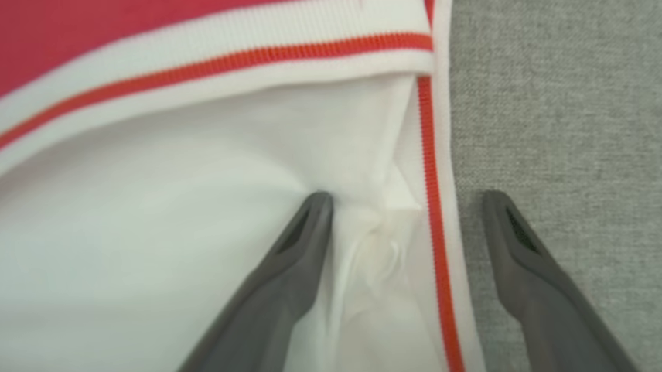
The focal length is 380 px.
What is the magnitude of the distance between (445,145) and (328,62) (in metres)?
0.035

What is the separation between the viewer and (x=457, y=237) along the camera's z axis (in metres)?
0.090

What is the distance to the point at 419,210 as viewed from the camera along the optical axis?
0.091 m

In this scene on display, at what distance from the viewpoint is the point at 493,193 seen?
0.296 ft

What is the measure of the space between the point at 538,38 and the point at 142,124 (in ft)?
0.328

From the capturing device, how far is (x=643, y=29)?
0.092 m

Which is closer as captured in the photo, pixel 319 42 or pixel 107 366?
pixel 319 42

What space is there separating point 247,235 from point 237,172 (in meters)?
0.015

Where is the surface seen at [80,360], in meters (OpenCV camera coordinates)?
(-0.059, 0.041, 0.099)

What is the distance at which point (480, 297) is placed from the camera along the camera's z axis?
3.59 inches

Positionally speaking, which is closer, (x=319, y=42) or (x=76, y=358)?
(x=319, y=42)

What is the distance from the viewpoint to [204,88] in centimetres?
7.8

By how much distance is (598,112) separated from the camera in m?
0.091

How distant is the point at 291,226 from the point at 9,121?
60 millimetres

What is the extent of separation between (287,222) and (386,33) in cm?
5.0

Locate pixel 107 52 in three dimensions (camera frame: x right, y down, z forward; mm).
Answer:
(-44, -26, 80)

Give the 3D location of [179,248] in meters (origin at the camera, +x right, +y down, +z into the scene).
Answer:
(-0.035, 0.015, 0.096)

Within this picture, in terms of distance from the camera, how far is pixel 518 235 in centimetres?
8.3

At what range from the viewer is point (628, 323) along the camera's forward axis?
90mm

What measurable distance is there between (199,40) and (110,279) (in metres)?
0.059
